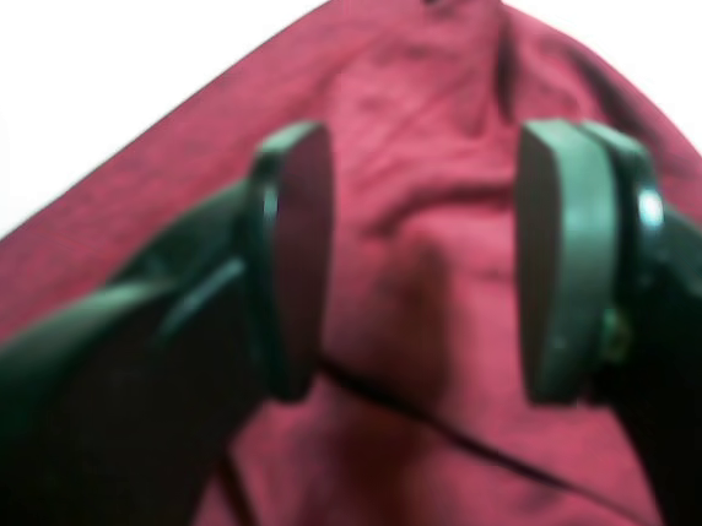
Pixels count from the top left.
Measured from the camera, the farther of pixel (x=142, y=518) and the t-shirt located at (x=420, y=446) is the t-shirt located at (x=420, y=446).
The distance from the camera to pixel (x=275, y=505) is 15.2 centimetres.
Looking through the camera, pixel (x=459, y=491) is about 15.5 centimetres away.
The distance between the lens and pixel (x=351, y=400) is 16.0 centimetres.
The camera is separated from pixel (x=496, y=123) by 17.4 centimetres.
In the depth comparison of pixel (x=214, y=367) and pixel (x=357, y=156), the closer one is pixel (x=214, y=367).
Between the t-shirt located at (x=420, y=446) and pixel (x=142, y=518), the distance is 9.1 centimetres.
